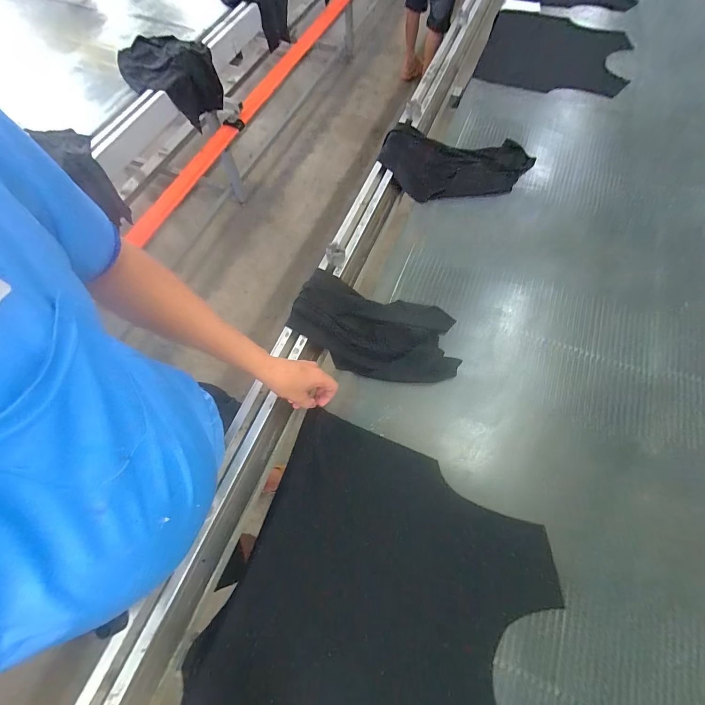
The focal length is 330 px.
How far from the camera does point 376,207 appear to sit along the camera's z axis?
759 mm

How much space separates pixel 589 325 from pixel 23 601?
0.851 m

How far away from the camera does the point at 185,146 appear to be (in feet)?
5.743

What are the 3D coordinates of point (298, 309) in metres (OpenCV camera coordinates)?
(-0.102, -0.082, 0.620)

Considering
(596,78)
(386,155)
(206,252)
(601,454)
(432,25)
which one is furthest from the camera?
(432,25)

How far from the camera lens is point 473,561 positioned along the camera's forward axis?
49.8 cm

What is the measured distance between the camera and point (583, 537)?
514 mm

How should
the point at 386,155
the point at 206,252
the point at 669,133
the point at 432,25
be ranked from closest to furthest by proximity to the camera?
the point at 386,155, the point at 669,133, the point at 206,252, the point at 432,25

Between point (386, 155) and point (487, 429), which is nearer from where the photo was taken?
point (487, 429)

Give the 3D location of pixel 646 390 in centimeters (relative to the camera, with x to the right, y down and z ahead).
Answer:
(54.8, 7.0, 61.1)

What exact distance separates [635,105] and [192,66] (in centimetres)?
138.1

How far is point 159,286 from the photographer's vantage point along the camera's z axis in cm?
38.2

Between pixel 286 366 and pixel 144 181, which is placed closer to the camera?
pixel 286 366

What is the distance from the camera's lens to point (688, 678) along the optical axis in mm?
436

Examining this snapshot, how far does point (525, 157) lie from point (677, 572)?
2.959 ft

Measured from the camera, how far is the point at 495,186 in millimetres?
808

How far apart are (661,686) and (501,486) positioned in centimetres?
29.3

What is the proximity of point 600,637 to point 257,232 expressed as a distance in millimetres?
1846

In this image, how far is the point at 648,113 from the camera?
105.5cm

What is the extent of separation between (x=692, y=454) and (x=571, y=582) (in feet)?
1.058

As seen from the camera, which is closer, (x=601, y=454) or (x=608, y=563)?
(x=608, y=563)

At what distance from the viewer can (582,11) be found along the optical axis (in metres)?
1.210

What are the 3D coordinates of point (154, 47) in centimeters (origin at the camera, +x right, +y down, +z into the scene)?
(-61.4, -94.7, 101.9)
